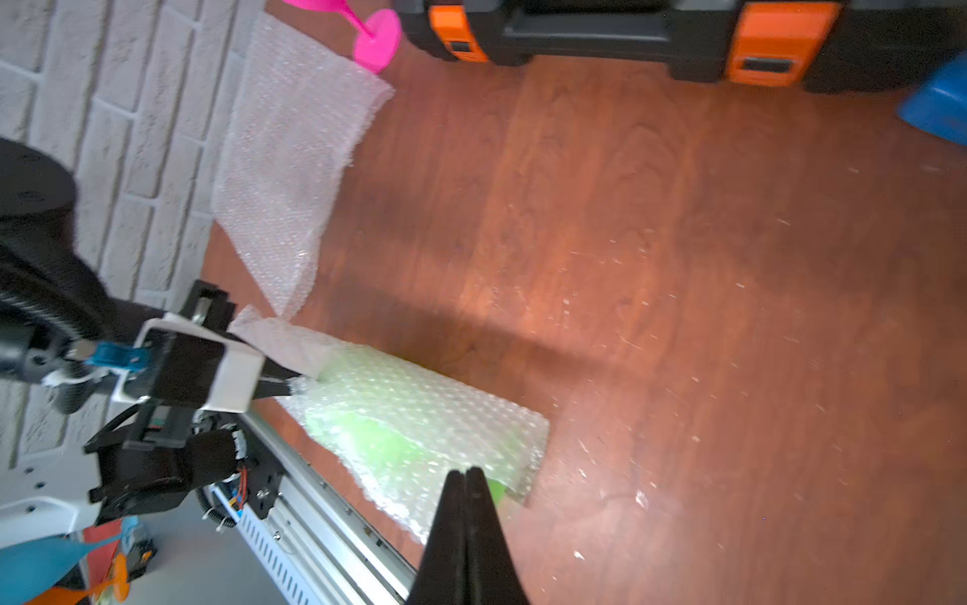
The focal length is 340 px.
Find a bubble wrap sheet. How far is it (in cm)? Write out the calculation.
Location: (310, 99)
Edges: (241, 257), (327, 49)
Apparent span = sqrt((327 - 241)^2 + (257 - 49)^2) = 225 px
Actual span ≈ 29.6 cm
Depth = focal length * actual span / apparent span = 340 * 29.6 / 225 = 44.7 cm
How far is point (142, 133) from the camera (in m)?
0.525
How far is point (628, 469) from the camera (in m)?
0.241
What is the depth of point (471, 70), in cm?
33.1
